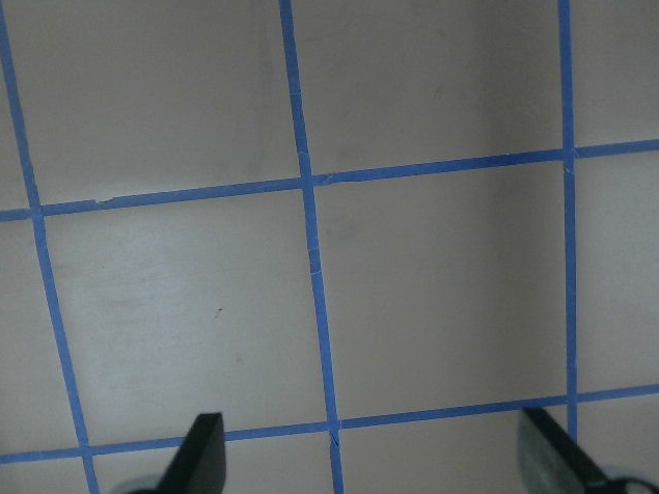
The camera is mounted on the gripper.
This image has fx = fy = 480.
Check whether the distance from the camera to pixel [433, 113] is below 300 millimeters. (Y/N)
N.
How far apart are pixel [396, 322] and pixel [357, 238] in real space, point to point?
Straight line: 91 millimeters.
For the log: distance between pixel [433, 113] and pixel [452, 97]?
About 22 millimeters apart.
Give the depth of pixel [589, 208] relative to the camera.
I'd estimate 449 millimeters.
If I'm looking through this camera, how far away is pixel [356, 351]?
Estimated at 469 millimeters.
Let me know the depth of pixel [301, 337].
The depth is 466 millimeters.
Where along the depth axis is pixel [396, 322], counting from the camera?
Its depth is about 465 millimeters.
